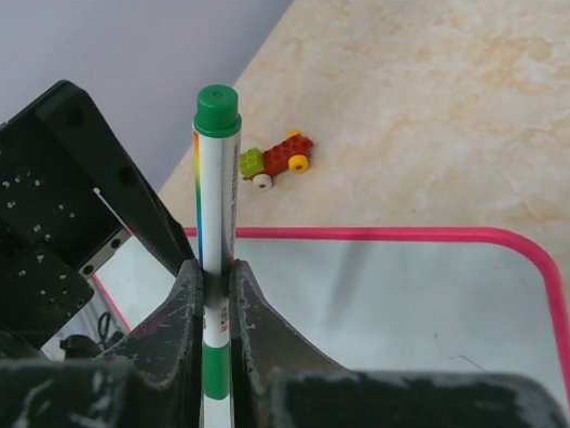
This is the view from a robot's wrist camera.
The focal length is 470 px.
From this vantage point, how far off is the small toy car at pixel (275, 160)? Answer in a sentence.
The small toy car at pixel (275, 160) lies at roughly 0.673 metres from the camera.
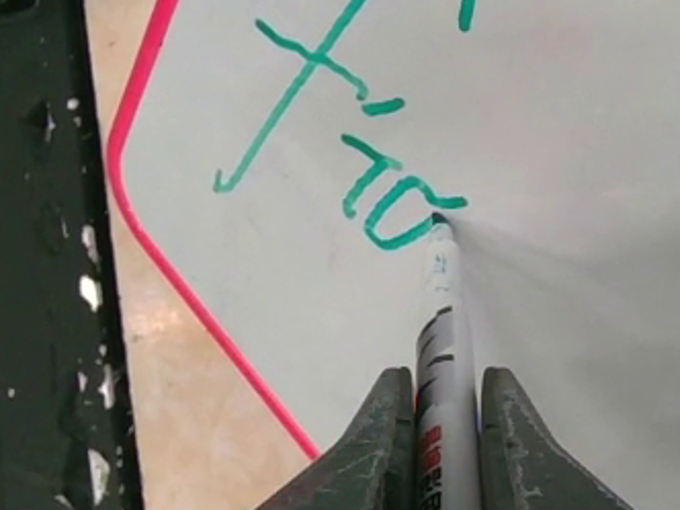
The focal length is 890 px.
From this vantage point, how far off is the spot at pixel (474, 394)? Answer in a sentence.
The spot at pixel (474, 394) lies at roughly 0.131 metres from the camera.
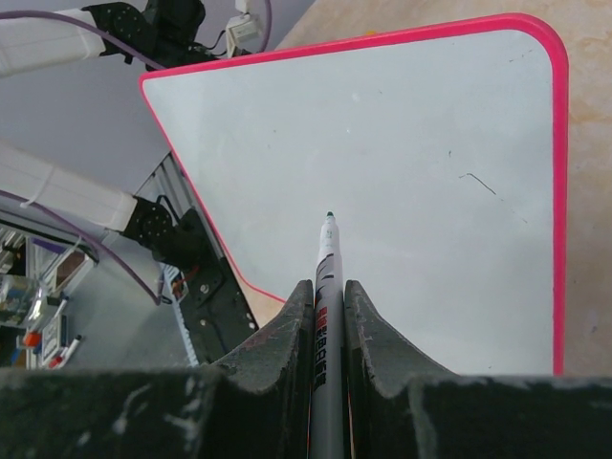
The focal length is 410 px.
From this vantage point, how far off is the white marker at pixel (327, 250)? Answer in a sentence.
The white marker at pixel (327, 250) lies at roughly 0.159 metres from the camera.
